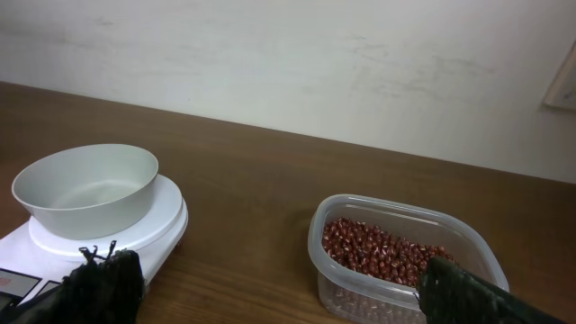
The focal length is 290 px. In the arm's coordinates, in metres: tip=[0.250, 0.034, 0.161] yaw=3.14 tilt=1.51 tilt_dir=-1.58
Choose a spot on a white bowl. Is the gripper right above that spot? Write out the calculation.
White bowl: pixel (83, 189)
Where the gripper would land: below the image
Gap right in the image: about -0.216 m
Gap up in the image: about 0.202 m
Image right, in the arm's axes = (cos(yaw), sin(yaw)) = (cos(3.14), sin(3.14)) = (-1.000, 0.002)
Image up, in the arm's axes = (-sin(yaw), cos(yaw)) = (-0.002, -1.000)
Move = gap right * image right + gap up * image up = -0.216 * (-1.000, 0.002) + 0.202 * (-0.002, -1.000) = (0.216, -0.202) m
Target = tip + move = (0.250, 0.034) + (0.216, -0.202) = (0.466, -0.168) m
Distance to move = sqrt(0.216^2 + (-0.202)^2) = 0.296 m
Lined up (within 0.02 m)? 0.296 >= 0.02, so no
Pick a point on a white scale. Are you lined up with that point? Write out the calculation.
White scale: pixel (40, 256)
Where the gripper would land: below the image
Gap right in the image: about -0.213 m
Gap up in the image: about 0.125 m
Image right, in the arm's axes = (cos(yaw), sin(yaw)) = (cos(3.14), sin(3.14)) = (-1.000, 0.002)
Image up, in the arm's axes = (-sin(yaw), cos(yaw)) = (-0.002, -1.000)
Move = gap right * image right + gap up * image up = -0.213 * (-1.000, 0.002) + 0.125 * (-0.002, -1.000) = (0.213, -0.125) m
Target = tip + move = (0.250, 0.034) + (0.213, -0.125) = (0.463, -0.091) m
Distance to move = sqrt(0.213^2 + (-0.125)^2) = 0.247 m
Lined up (within 0.02 m)? 0.247 >= 0.02, so no
